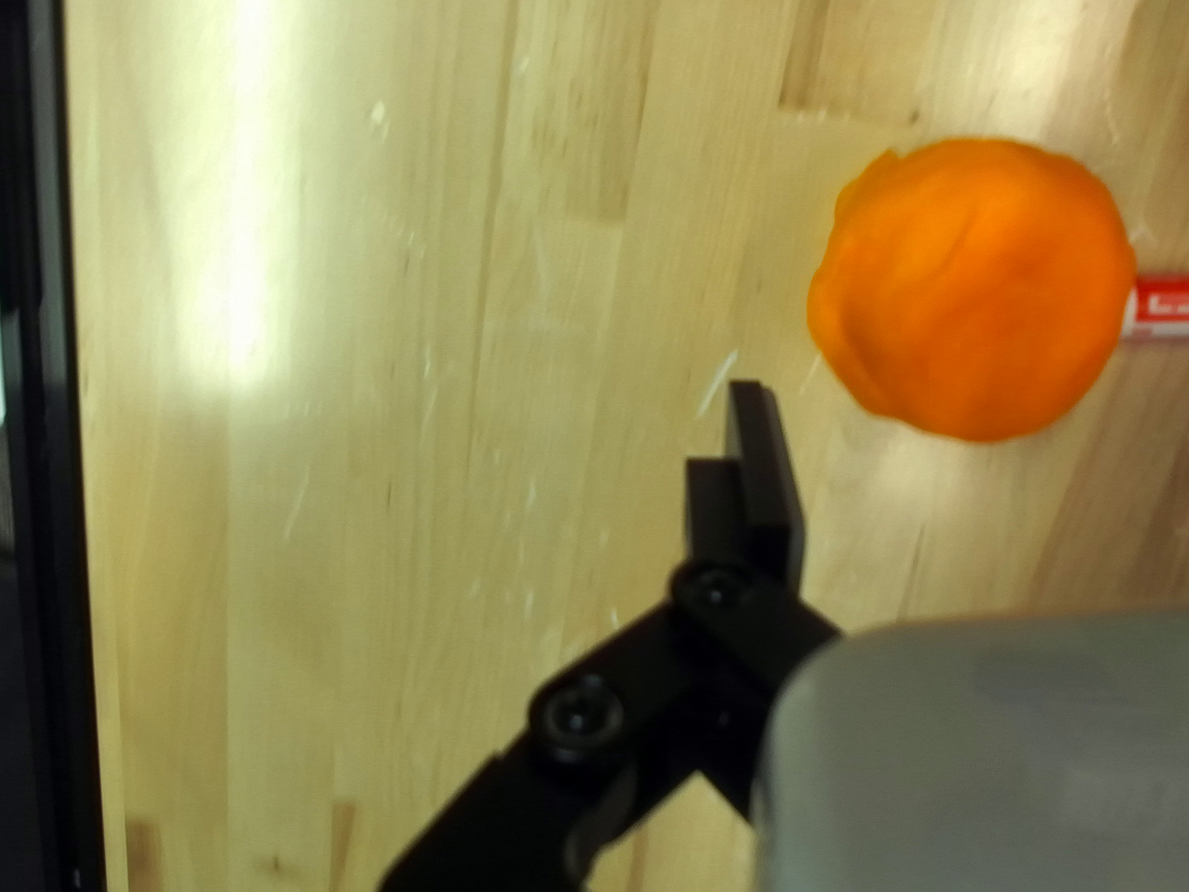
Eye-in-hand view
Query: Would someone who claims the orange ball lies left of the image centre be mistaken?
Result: yes
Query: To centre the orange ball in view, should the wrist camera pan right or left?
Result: right
